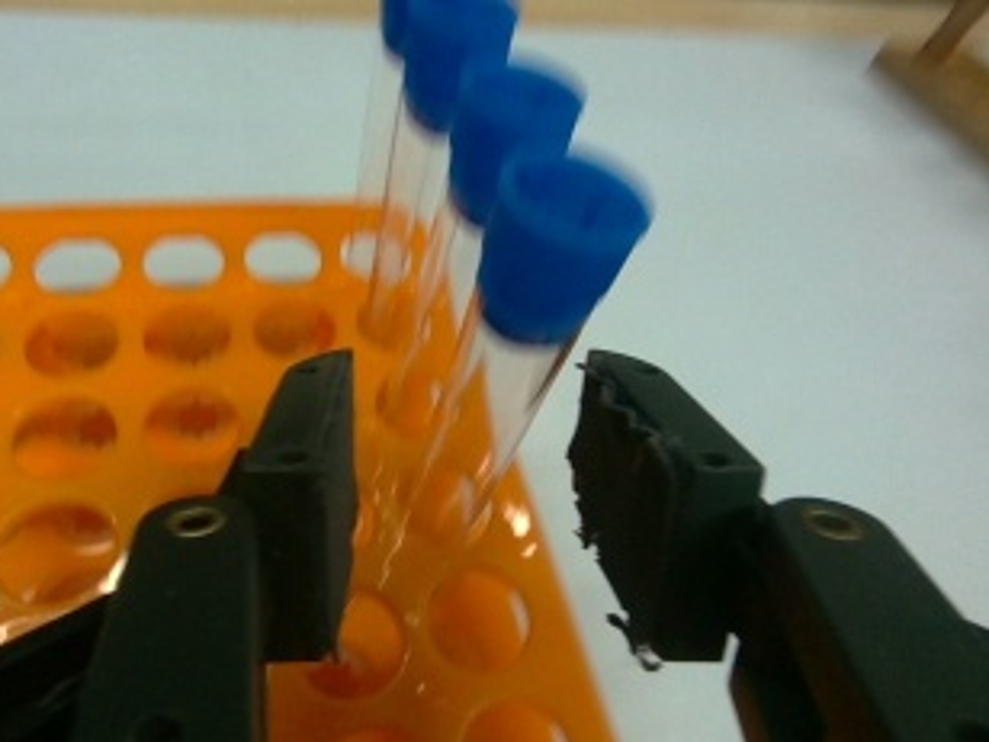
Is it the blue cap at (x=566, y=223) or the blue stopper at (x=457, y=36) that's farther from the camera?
the blue stopper
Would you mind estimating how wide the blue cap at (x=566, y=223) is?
approximately 1.5 cm
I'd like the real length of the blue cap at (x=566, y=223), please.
approximately 2.1 cm
